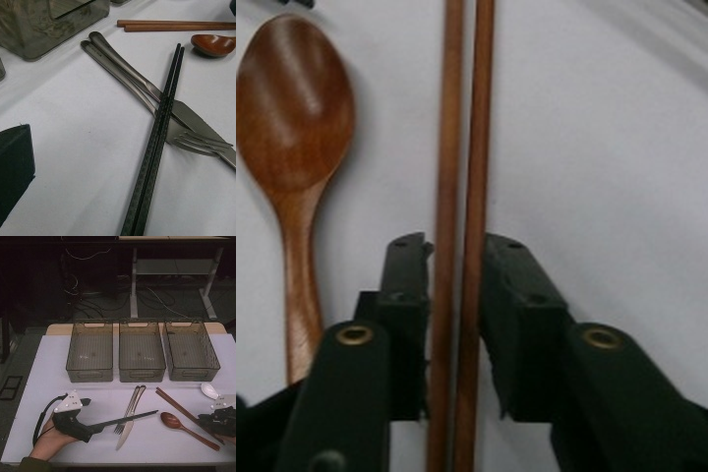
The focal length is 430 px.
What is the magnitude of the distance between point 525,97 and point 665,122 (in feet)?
0.159

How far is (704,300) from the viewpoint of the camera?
0.135 metres

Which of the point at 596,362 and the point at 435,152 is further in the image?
the point at 435,152

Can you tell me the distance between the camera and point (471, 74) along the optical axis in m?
0.158

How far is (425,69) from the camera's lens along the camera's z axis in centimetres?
15.9

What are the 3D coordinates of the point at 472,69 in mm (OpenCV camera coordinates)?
(0, -61, 159)

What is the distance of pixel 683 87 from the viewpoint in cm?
16.5

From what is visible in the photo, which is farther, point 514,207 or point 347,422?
point 514,207

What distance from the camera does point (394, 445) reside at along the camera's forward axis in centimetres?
11.1

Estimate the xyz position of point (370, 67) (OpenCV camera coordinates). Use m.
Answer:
(-0.038, -0.064, 0.157)

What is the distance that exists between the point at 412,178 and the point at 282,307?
2.31 inches

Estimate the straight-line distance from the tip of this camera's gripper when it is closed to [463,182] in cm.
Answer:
4.0

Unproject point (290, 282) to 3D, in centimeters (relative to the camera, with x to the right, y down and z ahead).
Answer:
(-5.1, 1.3, 11.5)

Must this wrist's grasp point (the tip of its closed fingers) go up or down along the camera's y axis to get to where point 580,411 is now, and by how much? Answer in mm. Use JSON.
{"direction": "down", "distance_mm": 19}

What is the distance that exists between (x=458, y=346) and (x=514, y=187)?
0.062 meters

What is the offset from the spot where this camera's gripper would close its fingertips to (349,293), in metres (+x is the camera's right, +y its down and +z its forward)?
(-0.030, 0.011, 0.014)

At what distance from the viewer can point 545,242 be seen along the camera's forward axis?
138 millimetres

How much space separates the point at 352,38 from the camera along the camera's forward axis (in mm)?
162

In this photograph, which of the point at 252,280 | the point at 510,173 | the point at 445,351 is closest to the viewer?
the point at 445,351

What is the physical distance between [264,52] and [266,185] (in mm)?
47

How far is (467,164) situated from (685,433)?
10.7cm

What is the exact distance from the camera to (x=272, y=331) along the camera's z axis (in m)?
0.118

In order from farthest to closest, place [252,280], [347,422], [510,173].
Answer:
1. [510,173]
2. [252,280]
3. [347,422]

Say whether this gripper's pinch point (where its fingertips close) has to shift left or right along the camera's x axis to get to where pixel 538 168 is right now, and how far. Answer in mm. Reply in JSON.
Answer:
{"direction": "right", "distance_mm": 29}

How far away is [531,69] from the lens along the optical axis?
0.534 ft

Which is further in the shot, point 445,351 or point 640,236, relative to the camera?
point 640,236
